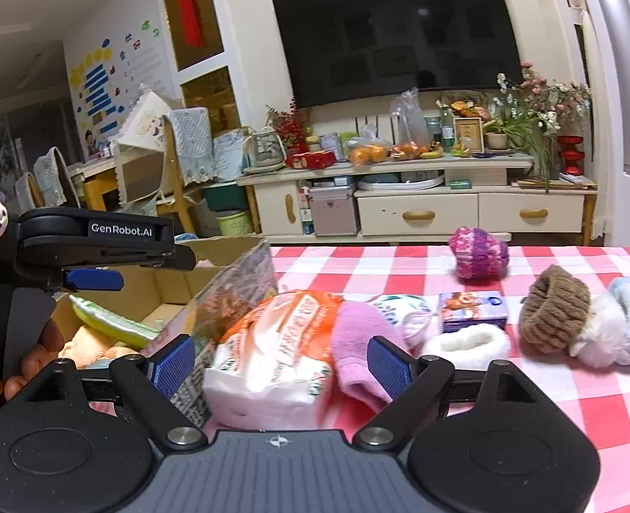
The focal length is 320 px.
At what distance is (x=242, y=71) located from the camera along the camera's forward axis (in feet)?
5.227

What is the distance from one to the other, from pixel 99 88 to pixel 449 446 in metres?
3.075

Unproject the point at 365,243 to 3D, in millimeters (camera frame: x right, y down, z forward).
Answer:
(221, -56, 1448)

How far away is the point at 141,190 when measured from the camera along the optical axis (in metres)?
1.577

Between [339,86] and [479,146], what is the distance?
2.266 feet

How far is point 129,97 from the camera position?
200.3 cm

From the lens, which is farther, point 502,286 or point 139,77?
point 139,77

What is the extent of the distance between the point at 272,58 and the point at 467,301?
64.72 inches

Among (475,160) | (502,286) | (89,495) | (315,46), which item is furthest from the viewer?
(315,46)

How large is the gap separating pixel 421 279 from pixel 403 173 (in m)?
1.041

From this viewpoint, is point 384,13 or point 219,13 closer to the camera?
point 384,13

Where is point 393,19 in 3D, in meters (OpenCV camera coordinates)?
(0.379, -1.055, 1.180)

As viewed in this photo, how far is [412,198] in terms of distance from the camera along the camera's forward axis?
1.276 m

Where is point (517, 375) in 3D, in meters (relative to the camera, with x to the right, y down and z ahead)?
(0.055, 0.031, 0.072)

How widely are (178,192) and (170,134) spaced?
305 mm

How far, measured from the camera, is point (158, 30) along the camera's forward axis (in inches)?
65.55

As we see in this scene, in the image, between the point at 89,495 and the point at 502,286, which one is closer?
the point at 89,495

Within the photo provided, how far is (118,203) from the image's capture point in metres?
1.605

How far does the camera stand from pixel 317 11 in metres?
1.269

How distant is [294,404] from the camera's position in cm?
21.7

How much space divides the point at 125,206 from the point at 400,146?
138.7 centimetres

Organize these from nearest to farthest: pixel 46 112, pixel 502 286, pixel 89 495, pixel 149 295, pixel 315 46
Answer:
1. pixel 89 495
2. pixel 502 286
3. pixel 149 295
4. pixel 315 46
5. pixel 46 112

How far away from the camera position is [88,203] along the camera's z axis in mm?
1418
